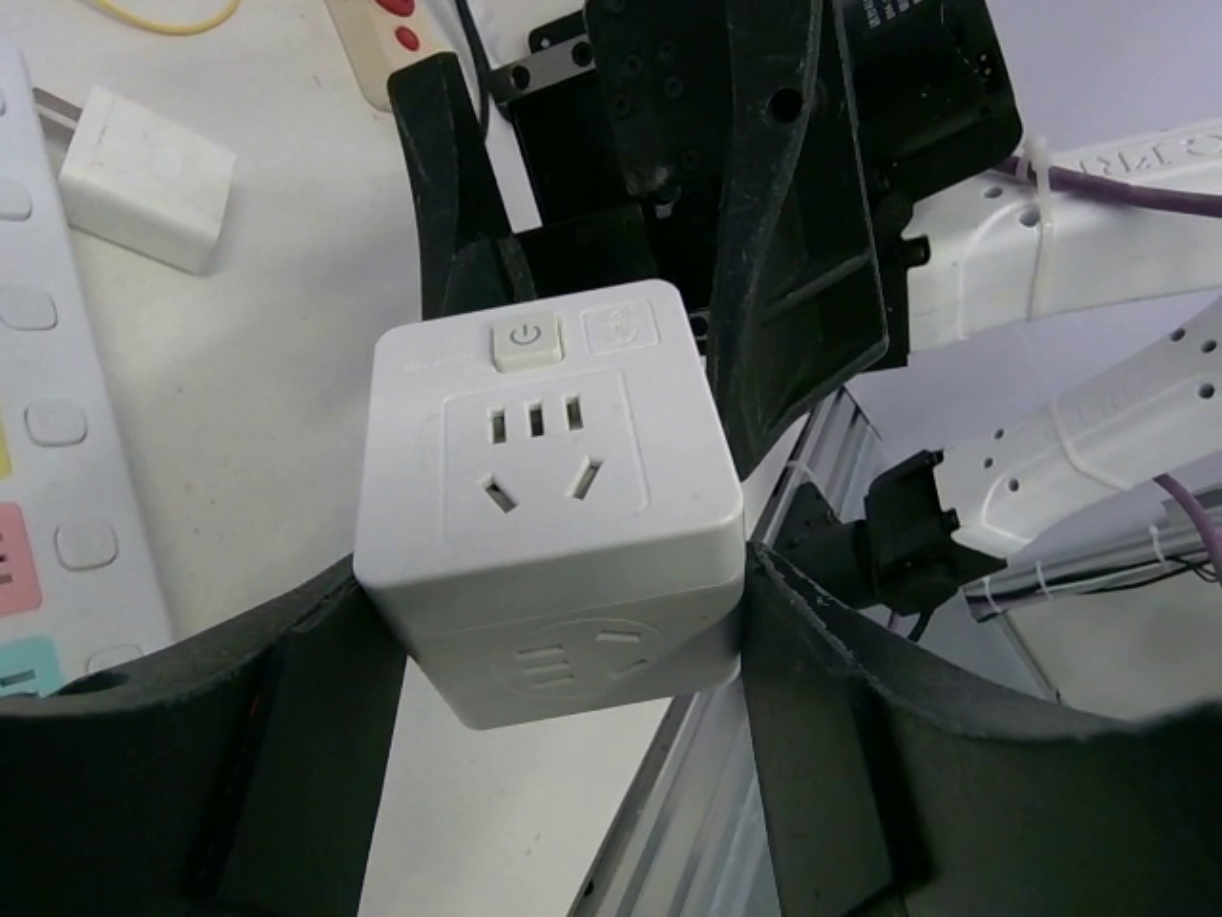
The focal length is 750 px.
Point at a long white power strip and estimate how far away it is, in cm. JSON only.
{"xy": [83, 606], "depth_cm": 22.7}
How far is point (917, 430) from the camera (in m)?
0.78
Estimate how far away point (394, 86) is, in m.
0.20
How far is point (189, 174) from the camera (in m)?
0.30
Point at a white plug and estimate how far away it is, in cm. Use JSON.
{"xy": [548, 530], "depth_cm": 10.9}
